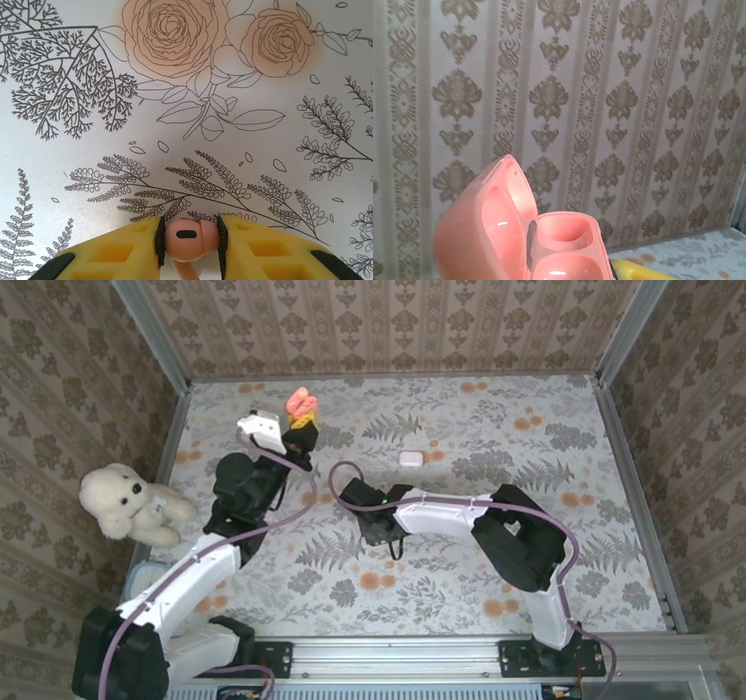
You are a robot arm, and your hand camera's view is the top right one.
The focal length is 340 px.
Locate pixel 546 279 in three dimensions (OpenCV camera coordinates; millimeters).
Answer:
(-3, 31, 73)

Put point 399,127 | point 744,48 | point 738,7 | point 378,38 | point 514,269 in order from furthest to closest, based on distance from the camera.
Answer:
point 744,48, point 738,7, point 399,127, point 378,38, point 514,269

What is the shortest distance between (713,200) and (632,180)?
0.271 m

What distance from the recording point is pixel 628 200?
2.249 ft

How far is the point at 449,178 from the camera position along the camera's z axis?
51.2 cm

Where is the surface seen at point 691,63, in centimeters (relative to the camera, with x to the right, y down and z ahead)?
(25.1, -14.4, 64.6)

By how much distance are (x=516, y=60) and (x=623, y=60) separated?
0.189 meters

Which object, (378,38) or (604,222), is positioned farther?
(604,222)

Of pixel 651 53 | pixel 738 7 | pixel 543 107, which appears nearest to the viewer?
pixel 543 107

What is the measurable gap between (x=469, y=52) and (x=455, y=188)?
206 millimetres

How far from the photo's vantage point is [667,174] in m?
0.713

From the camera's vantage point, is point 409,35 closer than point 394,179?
Yes

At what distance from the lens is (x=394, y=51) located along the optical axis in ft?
1.417

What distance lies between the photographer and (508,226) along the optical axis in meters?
0.077

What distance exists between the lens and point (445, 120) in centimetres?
48.5

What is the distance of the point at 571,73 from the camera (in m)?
0.546

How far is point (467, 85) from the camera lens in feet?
1.588

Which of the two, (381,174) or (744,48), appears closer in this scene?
(381,174)

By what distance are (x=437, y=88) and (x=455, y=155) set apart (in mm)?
102

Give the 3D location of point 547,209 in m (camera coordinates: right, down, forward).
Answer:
(-0.022, 0.125, 0.606)

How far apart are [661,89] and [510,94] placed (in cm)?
29.0

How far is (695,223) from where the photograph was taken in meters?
0.805

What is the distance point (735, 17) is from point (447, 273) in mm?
743
